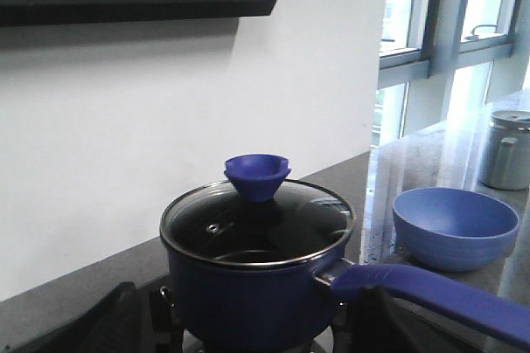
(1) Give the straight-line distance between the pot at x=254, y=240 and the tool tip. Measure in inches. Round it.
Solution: 8 inches
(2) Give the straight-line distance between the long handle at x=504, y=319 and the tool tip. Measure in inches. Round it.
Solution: 7 inches
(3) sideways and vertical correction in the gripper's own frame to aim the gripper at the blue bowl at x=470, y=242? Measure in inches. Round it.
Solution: 10 inches right and 6 inches down
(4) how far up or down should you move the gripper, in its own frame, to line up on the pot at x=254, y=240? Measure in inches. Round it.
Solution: 3 inches down
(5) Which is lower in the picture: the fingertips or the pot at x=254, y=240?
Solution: the fingertips
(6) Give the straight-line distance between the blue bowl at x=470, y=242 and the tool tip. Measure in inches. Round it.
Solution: 18 inches
